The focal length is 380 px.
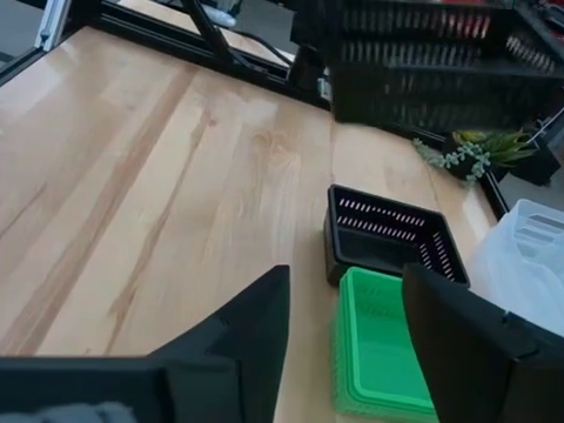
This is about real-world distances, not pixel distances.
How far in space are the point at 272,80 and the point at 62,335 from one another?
50.2cm

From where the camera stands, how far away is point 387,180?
1.906 ft

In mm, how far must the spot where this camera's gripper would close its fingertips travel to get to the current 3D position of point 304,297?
285

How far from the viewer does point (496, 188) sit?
635 mm

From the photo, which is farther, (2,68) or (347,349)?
(2,68)

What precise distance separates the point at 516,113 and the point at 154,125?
0.418 metres

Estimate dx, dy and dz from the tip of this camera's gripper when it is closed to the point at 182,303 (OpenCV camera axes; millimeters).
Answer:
(-105, 62, 234)

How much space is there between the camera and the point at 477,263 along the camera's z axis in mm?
436

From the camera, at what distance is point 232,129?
54.8cm

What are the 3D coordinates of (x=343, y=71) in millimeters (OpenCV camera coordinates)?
(38, -85, 227)

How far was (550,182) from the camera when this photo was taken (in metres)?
2.790

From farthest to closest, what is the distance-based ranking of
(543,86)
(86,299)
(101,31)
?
(101,31), (86,299), (543,86)

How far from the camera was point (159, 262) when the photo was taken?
363 mm

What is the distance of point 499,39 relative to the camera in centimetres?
28.6

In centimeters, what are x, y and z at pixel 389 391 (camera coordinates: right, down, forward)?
(9.7, 16.3, 33.5)

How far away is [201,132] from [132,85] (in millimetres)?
127

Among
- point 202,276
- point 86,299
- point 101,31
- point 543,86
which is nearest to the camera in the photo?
point 543,86

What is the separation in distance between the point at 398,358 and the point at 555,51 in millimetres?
286

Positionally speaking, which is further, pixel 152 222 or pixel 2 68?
pixel 2 68

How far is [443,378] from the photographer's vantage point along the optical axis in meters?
0.078

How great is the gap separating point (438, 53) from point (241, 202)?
0.853 ft

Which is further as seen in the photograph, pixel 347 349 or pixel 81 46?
pixel 81 46

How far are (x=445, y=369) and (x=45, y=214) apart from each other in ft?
1.255

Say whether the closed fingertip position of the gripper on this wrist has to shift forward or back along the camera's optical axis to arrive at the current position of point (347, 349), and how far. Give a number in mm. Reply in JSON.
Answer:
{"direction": "forward", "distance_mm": 187}

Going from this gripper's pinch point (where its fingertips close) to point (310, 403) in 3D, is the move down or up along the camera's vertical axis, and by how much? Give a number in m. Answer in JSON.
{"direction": "down", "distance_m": 0.141}

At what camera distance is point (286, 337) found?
97 millimetres

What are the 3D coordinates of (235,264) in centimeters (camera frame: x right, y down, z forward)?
(-4.6, 5.4, 38.7)
